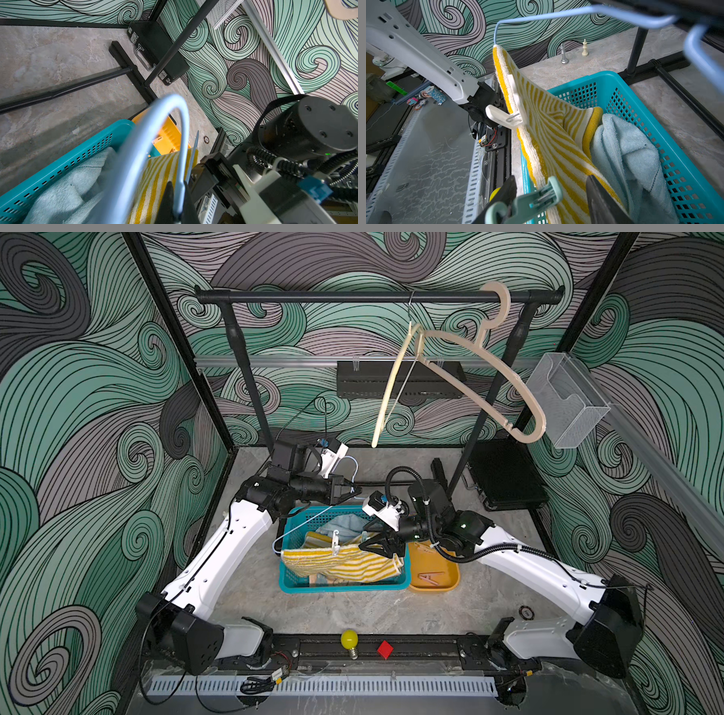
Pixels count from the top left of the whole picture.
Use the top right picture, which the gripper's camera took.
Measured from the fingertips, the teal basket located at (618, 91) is 284 mm away.
